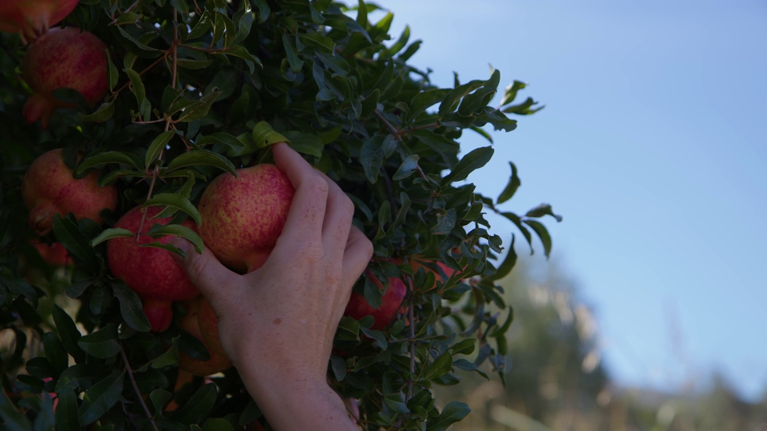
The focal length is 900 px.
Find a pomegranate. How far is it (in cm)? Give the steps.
Position in the image: (150, 267)
Opposite edges: (126, 212), (169, 324)
Apparent size = √((169 - 126)² + (324 - 212)²) = 120 px
Actual size ≈ 9.0 cm
Distance from the camera = focal length · actual size / apparent size = 900 · 9.0 / 120 = 67.5 cm
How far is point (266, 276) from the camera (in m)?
0.657
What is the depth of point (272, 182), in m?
0.690
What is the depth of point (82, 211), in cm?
68.6
